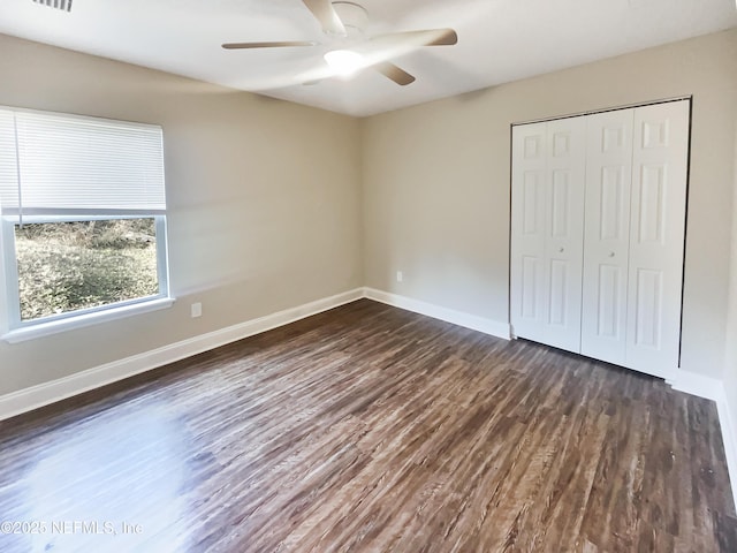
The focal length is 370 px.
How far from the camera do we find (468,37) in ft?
8.24

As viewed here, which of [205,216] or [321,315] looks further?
[321,315]

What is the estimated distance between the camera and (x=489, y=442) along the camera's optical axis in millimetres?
2178

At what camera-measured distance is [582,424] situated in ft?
7.70

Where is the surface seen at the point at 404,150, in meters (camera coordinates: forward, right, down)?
(4.48, 0.44, -1.52)

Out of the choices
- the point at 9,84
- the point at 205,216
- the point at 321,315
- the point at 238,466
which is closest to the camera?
the point at 238,466

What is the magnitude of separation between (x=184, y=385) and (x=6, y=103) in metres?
2.18

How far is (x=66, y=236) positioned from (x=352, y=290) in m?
3.18

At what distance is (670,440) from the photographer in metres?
2.17

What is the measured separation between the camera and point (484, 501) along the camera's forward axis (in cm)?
175

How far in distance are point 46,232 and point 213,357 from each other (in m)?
1.55

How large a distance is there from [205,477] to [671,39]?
157 inches

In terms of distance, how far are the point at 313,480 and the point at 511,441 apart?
116cm

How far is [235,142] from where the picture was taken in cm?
360

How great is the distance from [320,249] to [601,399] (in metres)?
3.24

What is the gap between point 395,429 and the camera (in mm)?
2312

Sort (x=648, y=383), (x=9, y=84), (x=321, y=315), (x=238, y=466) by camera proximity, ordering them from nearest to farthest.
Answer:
(x=238, y=466), (x=9, y=84), (x=648, y=383), (x=321, y=315)

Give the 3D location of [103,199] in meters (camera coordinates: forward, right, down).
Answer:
(2.78, -1.98, -0.57)

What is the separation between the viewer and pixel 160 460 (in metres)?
2.05

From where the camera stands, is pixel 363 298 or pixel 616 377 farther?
pixel 363 298

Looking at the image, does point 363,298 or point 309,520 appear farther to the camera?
point 363,298

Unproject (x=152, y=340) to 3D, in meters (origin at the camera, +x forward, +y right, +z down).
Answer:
(3.16, -1.83, 0.54)

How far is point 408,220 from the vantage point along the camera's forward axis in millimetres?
4594
